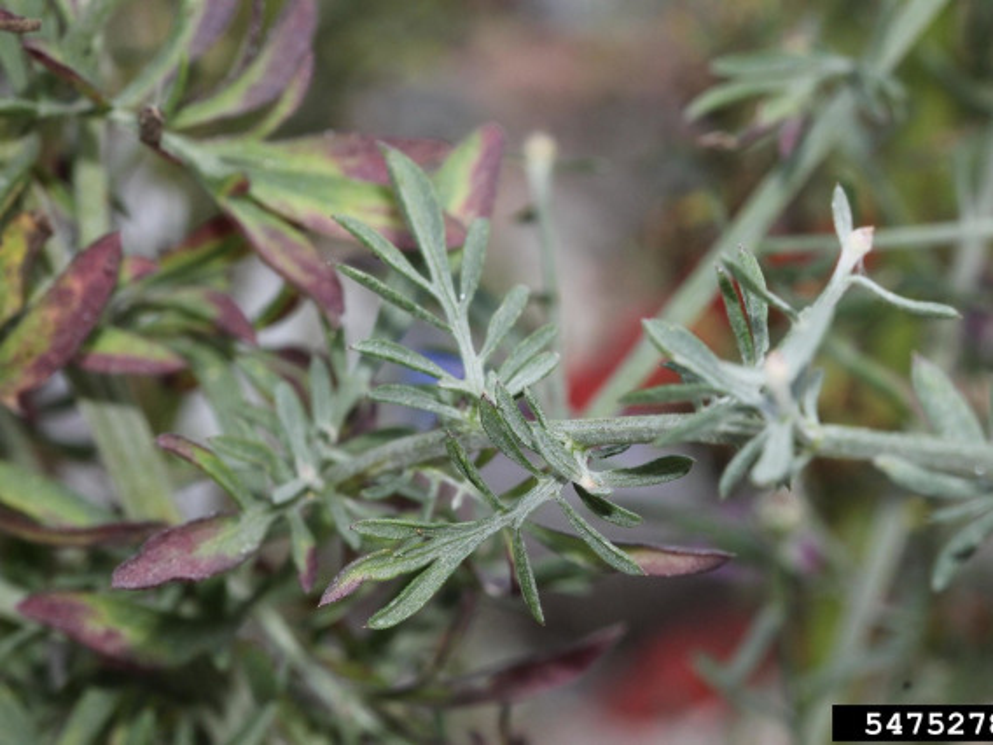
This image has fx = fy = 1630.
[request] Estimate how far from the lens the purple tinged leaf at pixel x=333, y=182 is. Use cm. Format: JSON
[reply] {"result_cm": 18.4}
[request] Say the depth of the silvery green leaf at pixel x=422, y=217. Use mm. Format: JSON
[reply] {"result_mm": 169}
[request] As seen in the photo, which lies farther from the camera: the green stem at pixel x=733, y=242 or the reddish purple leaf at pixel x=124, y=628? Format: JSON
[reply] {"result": "green stem"}
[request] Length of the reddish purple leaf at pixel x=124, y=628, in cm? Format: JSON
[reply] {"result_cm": 2.3}
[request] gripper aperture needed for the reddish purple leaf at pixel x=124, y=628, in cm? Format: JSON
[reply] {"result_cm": 0.7}
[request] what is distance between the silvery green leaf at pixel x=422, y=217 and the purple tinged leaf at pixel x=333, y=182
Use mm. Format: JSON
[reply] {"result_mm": 19}
